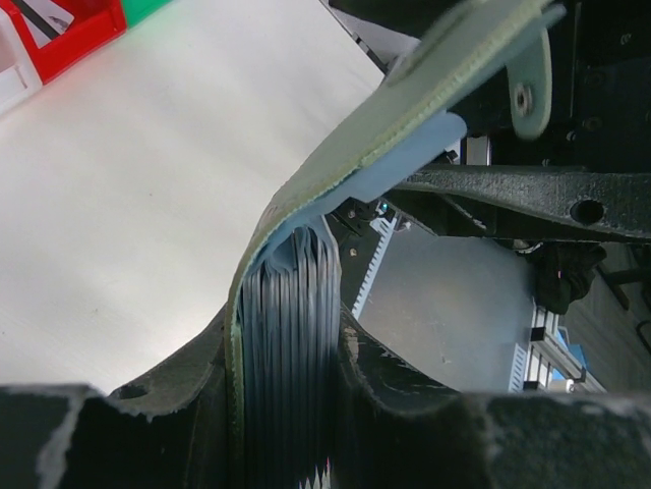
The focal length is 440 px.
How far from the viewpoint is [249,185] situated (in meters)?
0.54

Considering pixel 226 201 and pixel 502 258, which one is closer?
pixel 226 201

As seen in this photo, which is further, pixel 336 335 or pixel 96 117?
pixel 96 117

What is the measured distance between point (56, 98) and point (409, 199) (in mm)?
410

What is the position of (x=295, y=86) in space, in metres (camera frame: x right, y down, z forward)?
(-0.045, -0.230, 0.639)

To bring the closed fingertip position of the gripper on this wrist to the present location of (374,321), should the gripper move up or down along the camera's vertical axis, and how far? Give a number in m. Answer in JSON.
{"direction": "down", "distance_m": 0.087}

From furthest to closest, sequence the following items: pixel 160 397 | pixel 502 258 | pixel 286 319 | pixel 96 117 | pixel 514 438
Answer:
1. pixel 502 258
2. pixel 96 117
3. pixel 286 319
4. pixel 160 397
5. pixel 514 438

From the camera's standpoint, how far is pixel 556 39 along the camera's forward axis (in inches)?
6.45

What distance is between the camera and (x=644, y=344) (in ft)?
11.83

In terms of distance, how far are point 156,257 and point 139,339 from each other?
0.09 meters

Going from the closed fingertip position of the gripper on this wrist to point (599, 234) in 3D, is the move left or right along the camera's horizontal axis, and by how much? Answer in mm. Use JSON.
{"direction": "right", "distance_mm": 107}

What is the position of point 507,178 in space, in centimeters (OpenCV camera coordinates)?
(5.6, -2.0, 14.1)

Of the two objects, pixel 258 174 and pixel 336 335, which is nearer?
pixel 336 335

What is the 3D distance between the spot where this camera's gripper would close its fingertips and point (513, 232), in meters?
0.10

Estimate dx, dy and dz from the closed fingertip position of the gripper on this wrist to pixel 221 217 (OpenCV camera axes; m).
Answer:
(-0.108, -0.050, 0.356)

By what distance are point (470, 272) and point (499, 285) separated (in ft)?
0.29

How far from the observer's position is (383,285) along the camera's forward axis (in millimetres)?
643

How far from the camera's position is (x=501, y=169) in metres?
0.14

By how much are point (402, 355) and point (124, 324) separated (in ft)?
1.25

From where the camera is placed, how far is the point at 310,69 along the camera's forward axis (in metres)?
0.67

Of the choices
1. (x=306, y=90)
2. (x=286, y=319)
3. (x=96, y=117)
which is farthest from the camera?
(x=306, y=90)

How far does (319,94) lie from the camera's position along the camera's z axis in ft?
2.20

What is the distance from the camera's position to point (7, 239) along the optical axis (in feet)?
1.19

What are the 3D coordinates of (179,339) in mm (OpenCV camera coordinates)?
(-149, 97, 438)

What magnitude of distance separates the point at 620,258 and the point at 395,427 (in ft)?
14.49

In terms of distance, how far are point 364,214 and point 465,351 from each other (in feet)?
0.92

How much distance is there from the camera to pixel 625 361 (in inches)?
128.80
